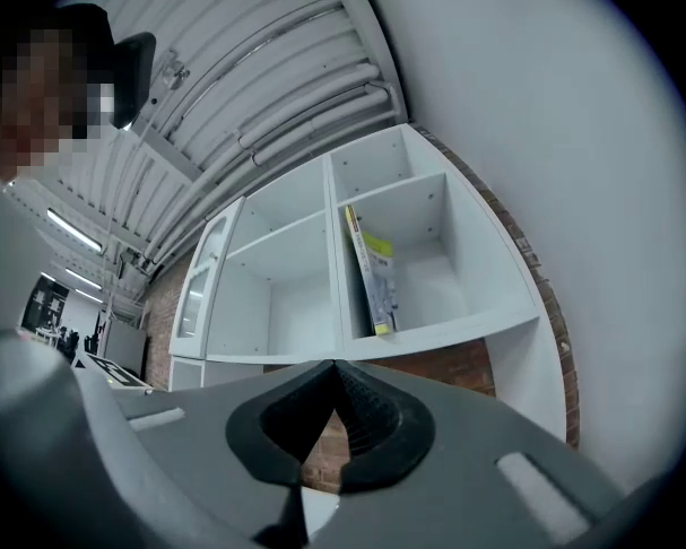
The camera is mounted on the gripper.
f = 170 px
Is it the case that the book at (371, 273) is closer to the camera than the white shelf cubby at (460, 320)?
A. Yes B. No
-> B. No
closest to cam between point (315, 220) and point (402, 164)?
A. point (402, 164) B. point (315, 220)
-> B. point (315, 220)
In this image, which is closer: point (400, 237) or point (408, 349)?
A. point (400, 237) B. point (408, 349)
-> B. point (408, 349)
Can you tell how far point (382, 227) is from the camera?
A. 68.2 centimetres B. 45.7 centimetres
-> B. 45.7 centimetres
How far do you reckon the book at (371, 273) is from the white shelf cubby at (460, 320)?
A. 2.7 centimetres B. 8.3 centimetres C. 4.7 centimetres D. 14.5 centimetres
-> D. 14.5 centimetres
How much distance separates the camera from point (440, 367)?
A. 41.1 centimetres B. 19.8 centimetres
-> A. 41.1 centimetres
